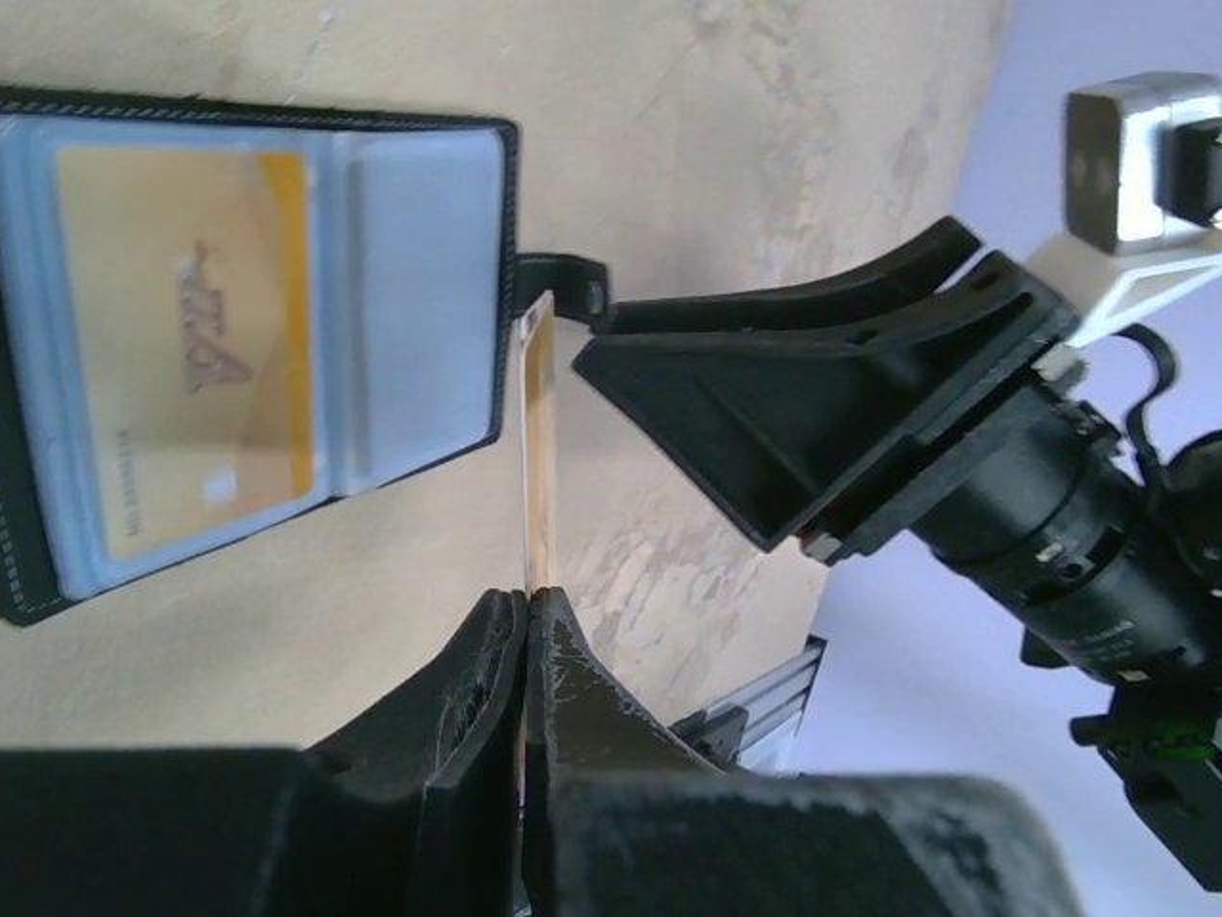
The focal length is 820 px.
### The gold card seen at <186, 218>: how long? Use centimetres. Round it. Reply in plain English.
It measures roughly 9 centimetres.

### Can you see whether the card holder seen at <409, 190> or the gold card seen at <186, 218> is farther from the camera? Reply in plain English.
The card holder, I'd say.

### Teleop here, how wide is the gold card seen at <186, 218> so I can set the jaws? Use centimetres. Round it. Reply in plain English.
Looks like 5 centimetres.

